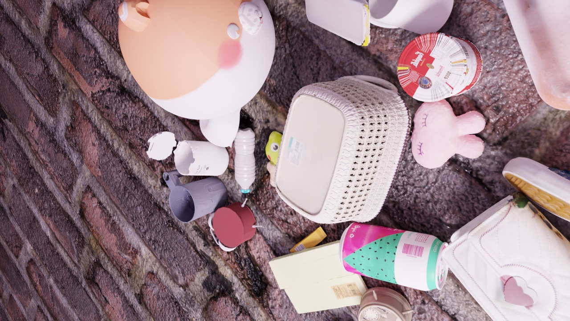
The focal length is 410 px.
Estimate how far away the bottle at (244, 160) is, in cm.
86.2
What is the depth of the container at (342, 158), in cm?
67.6
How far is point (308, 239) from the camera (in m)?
0.812
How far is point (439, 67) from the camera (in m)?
0.525
